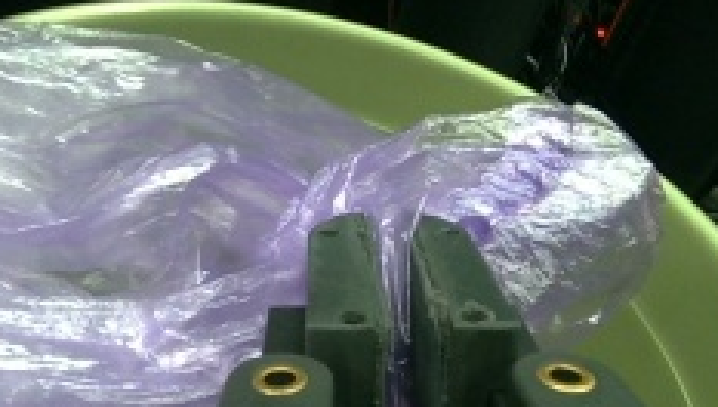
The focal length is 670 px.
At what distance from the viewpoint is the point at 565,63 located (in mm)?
1894

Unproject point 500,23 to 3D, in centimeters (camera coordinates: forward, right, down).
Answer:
(151.2, 31.3, -40.0)

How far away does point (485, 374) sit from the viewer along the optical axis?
75 mm

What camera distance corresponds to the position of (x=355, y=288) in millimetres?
84

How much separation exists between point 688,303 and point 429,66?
0.346 ft

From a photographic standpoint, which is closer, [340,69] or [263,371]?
[263,371]

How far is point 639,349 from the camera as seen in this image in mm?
192

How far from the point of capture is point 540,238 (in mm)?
116

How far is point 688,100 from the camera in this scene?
167.2 cm

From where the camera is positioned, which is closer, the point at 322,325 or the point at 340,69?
the point at 322,325

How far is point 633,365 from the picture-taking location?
192 mm

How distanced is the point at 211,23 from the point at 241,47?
0.043ft

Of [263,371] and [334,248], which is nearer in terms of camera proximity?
[263,371]

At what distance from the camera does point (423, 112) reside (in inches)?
9.10

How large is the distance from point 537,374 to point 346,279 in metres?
0.027

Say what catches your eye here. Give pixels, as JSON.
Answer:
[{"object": "bag", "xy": [534, 195]}]

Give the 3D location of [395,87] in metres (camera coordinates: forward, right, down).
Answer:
(0.229, 0.012, -0.039)
